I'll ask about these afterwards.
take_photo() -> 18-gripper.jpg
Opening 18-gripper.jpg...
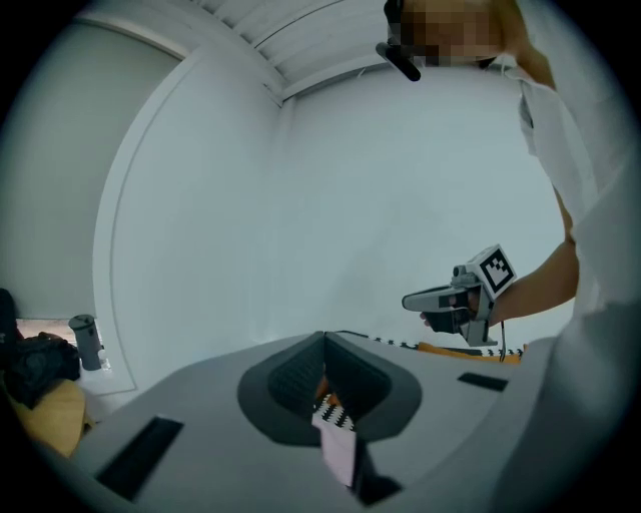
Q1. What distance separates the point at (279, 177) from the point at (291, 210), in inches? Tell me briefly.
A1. 14 inches

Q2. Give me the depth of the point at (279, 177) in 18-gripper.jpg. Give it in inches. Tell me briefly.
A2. Somewhere near 44 inches.

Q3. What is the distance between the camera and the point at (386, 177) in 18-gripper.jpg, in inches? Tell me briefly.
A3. Around 30 inches.

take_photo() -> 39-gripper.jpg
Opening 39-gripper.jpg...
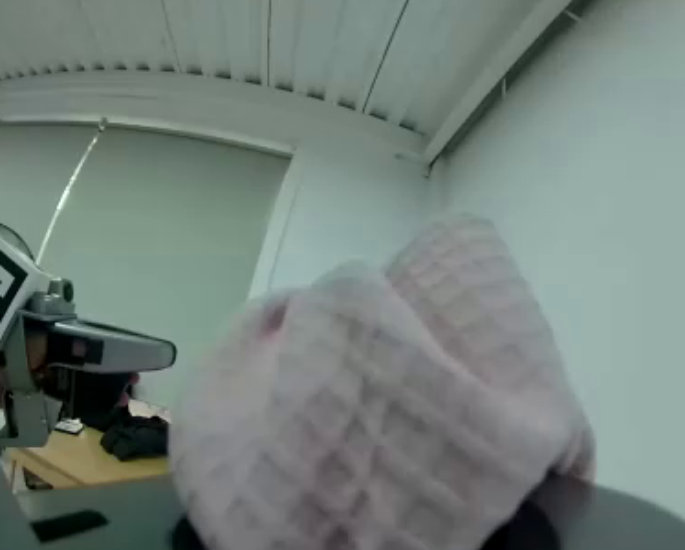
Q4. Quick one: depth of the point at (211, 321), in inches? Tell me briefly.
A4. Depth: 66 inches.

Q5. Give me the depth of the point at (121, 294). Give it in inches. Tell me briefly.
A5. Maybe 63 inches.

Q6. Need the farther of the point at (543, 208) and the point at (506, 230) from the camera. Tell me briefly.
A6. The point at (506, 230) is deeper.

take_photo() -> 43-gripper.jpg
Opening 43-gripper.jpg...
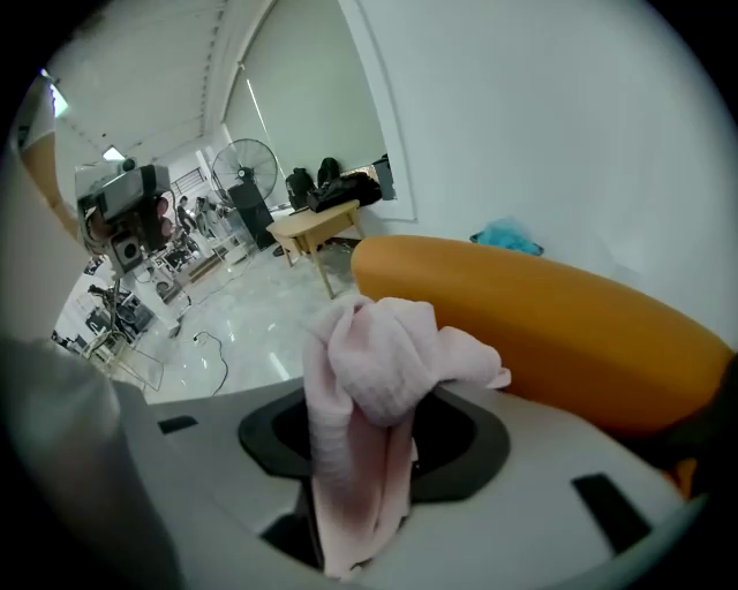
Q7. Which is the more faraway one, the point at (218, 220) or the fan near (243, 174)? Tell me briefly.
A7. I think the point at (218, 220).

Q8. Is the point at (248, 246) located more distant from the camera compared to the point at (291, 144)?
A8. yes

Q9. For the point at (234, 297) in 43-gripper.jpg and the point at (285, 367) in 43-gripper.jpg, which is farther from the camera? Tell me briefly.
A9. The point at (234, 297) in 43-gripper.jpg is more distant.

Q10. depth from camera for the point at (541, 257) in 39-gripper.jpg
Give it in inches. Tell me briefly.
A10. I'd say 34 inches.

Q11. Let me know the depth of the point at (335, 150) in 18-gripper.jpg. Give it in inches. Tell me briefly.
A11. About 36 inches from the camera.

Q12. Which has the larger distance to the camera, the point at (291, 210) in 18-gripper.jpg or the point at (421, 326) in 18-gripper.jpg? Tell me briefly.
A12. Farther: the point at (291, 210) in 18-gripper.jpg

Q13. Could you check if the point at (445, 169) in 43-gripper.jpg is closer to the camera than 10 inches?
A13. no

